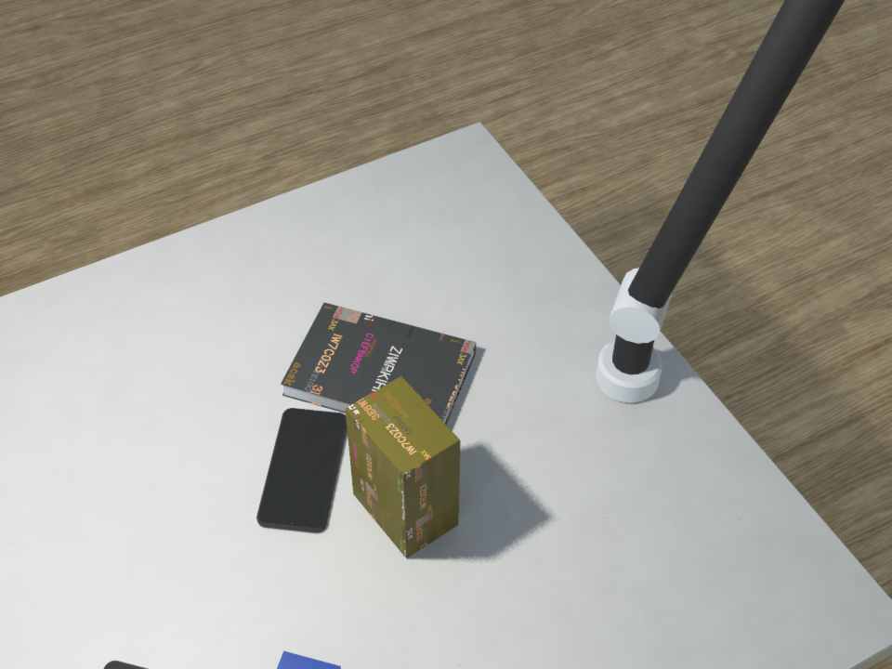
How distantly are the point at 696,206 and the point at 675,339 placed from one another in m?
1.20

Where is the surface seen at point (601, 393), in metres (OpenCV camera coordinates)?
(0.173, 0.066, 1.405)

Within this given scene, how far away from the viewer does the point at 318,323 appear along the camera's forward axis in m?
1.44

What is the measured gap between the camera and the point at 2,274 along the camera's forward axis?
2.44 metres

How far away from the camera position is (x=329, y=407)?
1.39 metres

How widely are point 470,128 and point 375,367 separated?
439 millimetres

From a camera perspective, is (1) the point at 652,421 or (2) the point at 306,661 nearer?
(2) the point at 306,661

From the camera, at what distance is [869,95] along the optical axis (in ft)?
9.16

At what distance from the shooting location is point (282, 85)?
2803 millimetres

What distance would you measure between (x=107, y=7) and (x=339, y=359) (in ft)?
6.21

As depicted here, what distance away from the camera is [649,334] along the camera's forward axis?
1.30m

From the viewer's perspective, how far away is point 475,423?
137.8cm

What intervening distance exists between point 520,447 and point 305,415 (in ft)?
0.78

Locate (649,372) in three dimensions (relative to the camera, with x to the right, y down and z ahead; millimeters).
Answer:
(222, 41, 1381)

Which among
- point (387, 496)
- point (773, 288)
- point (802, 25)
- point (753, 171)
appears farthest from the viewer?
point (753, 171)

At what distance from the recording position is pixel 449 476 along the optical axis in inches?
47.70

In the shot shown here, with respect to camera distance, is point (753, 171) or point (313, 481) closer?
point (313, 481)
